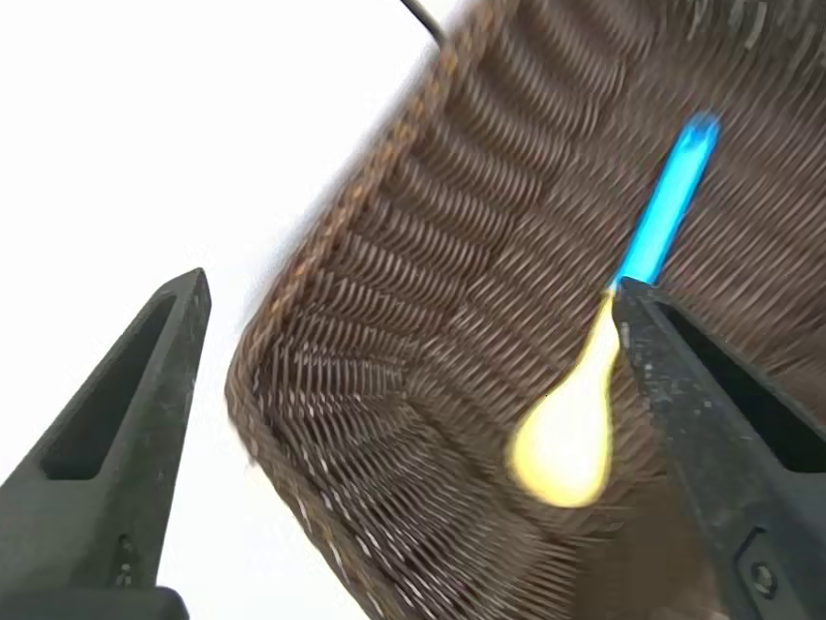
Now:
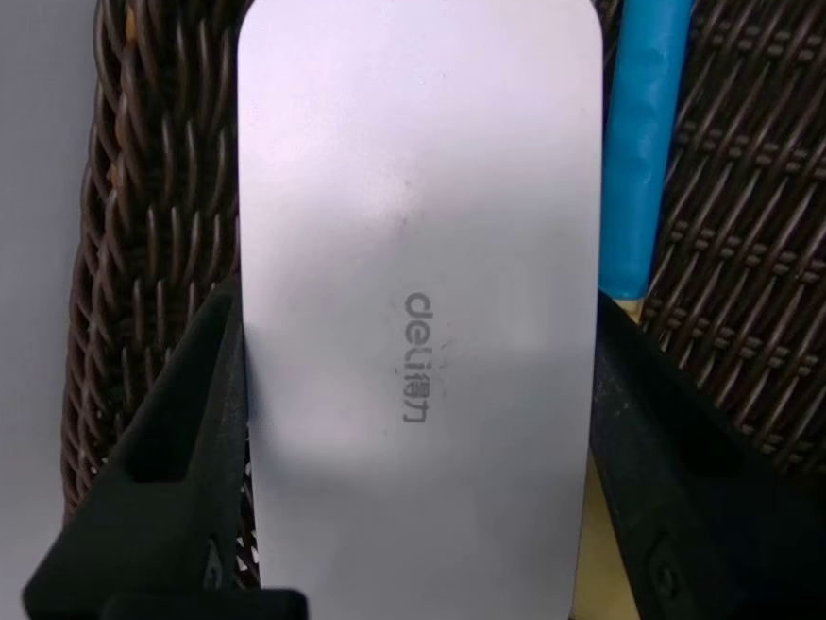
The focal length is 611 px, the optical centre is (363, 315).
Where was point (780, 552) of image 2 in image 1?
on the gripper
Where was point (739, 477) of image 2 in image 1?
on the gripper
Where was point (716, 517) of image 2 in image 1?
on the gripper
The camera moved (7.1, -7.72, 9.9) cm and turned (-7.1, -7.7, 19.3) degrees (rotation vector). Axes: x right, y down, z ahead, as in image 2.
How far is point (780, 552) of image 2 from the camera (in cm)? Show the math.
Match in image 1: it moves with the camera, so can't triangulate
Depth ≈ 7.1 cm
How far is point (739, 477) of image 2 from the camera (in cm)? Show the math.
Match in image 1: it moves with the camera, so can't triangulate
Depth ≈ 8.2 cm
